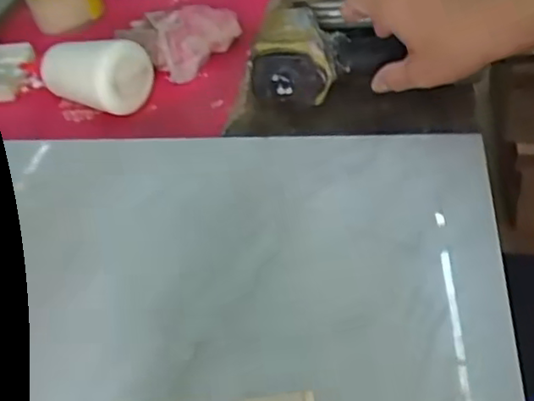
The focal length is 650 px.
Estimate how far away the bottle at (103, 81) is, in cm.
59.3
